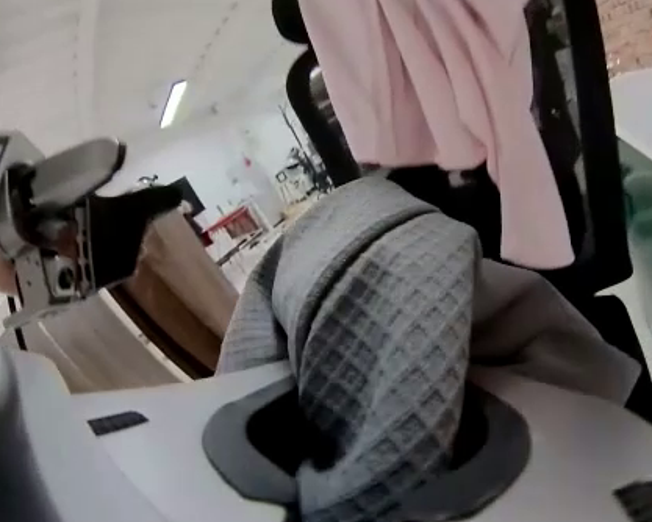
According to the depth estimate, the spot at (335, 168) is 16.1 inches from the camera.
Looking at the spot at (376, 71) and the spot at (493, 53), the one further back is the spot at (376, 71).
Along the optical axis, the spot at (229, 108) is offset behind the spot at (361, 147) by 171.8 inches.
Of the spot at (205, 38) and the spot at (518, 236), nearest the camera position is the spot at (518, 236).
